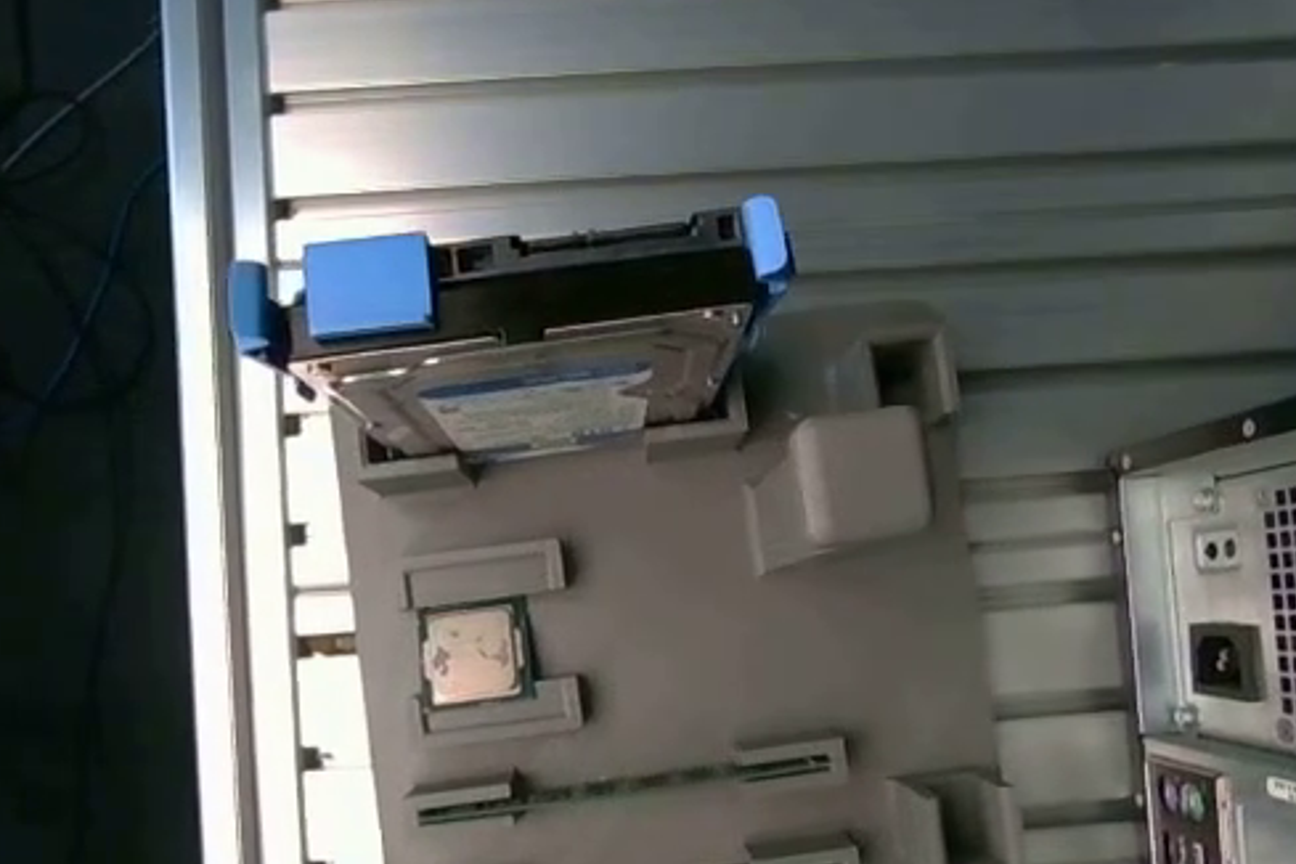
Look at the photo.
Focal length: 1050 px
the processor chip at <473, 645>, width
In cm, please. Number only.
3.5
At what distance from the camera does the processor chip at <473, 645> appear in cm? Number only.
35.4
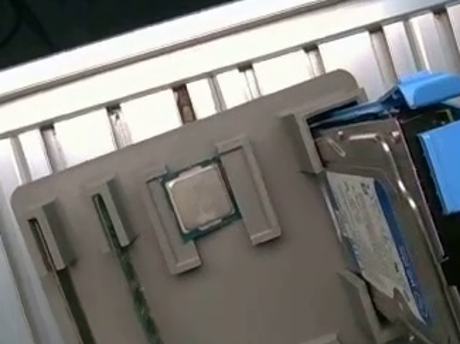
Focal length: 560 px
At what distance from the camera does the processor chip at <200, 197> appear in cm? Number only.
30.6
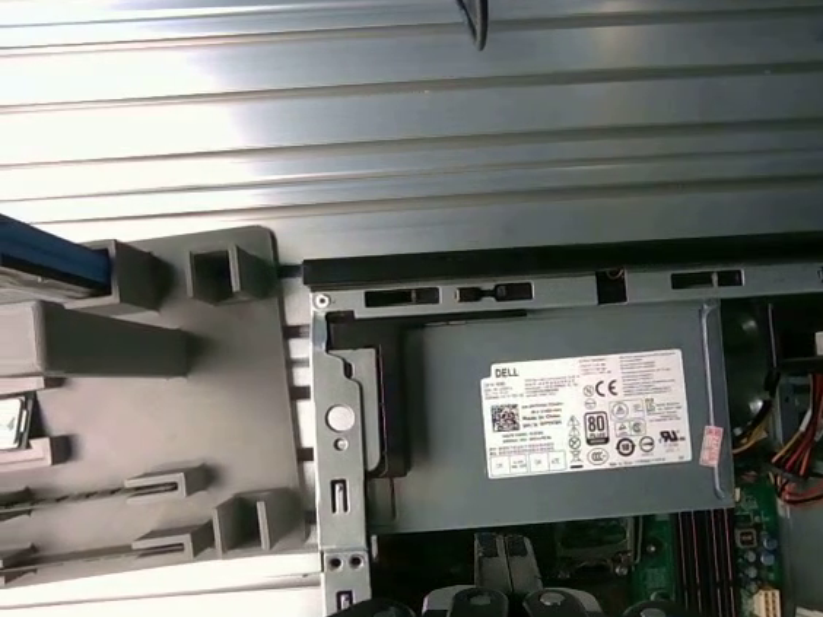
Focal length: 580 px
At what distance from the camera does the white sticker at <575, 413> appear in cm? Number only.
21.6
